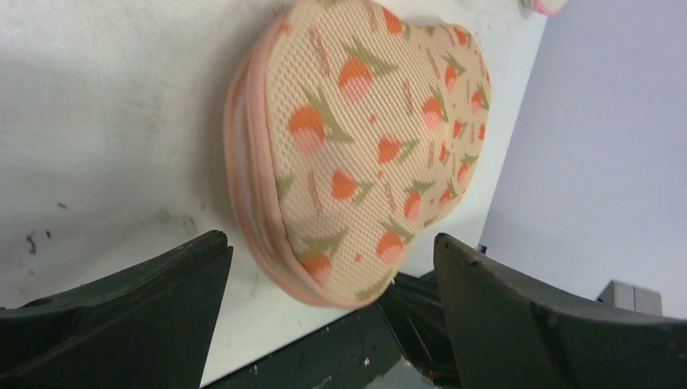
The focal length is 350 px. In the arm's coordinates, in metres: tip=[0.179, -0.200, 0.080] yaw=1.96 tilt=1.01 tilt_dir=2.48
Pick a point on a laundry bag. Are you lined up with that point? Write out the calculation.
Laundry bag: at (356, 109)
Going straight down, the gripper lands at: (293, 223)
Error right in the picture ≈ 0.053 m
Error up in the picture ≈ 0.042 m
Picture right, in the arm's axes = (cos(yaw), sin(yaw)) = (cos(1.96), sin(1.96)) = (-0.379, 0.925)
Picture up, in the arm's axes = (-sin(yaw), cos(yaw)) = (-0.925, -0.379)
Move = error right × picture right + error up × picture up = 0.053 × (-0.379, 0.925) + 0.042 × (-0.925, -0.379) = (-0.059, 0.033) m
New position = tip + move = (0.179, -0.200) + (-0.059, 0.033) = (0.120, -0.167) m
Length of the move = √((-0.059)² + 0.033²) = 0.068 m
Lined up (within 0.02 m)? 0.068 ≥ 0.02, so no
